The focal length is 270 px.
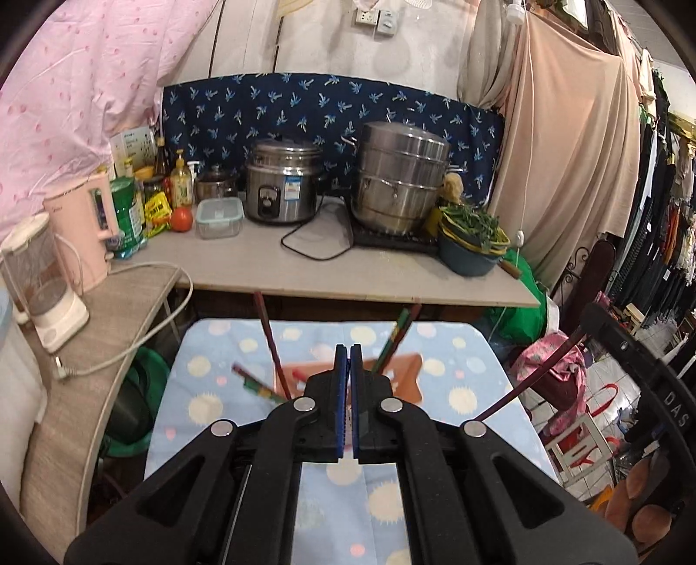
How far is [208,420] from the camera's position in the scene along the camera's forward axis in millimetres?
341

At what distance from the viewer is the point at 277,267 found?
650mm

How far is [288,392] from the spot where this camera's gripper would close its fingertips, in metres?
0.207

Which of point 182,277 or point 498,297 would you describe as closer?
point 182,277

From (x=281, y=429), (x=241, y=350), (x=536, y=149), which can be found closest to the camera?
(x=281, y=429)

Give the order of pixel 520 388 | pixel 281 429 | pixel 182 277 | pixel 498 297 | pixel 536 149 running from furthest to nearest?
pixel 536 149 > pixel 498 297 > pixel 182 277 > pixel 520 388 > pixel 281 429

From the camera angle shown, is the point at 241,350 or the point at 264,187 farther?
the point at 264,187

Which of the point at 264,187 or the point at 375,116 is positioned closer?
the point at 264,187

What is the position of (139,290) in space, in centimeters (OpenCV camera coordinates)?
(-45.1, 1.8, 44.7)

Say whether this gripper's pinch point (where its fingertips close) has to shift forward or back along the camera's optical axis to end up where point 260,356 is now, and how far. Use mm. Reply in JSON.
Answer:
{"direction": "forward", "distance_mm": 341}

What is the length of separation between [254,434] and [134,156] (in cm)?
110.0

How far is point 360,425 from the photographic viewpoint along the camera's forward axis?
0.236ft

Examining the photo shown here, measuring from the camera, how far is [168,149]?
844 millimetres

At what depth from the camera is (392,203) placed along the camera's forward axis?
725 millimetres

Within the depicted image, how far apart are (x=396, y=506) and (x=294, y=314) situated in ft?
1.653

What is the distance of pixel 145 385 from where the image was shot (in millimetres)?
517

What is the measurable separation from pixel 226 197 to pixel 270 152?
292 mm

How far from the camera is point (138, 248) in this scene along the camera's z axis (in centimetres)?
60.1

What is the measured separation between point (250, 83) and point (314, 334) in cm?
92.9

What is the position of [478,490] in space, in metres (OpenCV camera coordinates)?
(0.031, 0.050, 0.044)

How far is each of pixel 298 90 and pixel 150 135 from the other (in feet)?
2.092

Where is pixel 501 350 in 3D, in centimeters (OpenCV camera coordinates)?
(66.2, 29.6, 99.7)

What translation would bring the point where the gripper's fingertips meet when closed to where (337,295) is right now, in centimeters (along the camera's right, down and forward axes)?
(-2.5, -0.4, 48.1)

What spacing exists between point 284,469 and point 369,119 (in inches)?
42.46

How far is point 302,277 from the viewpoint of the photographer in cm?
63.4

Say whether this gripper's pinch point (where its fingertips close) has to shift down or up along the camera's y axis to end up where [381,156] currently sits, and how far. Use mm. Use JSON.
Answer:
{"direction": "up", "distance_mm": 379}

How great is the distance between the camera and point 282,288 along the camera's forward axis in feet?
1.929
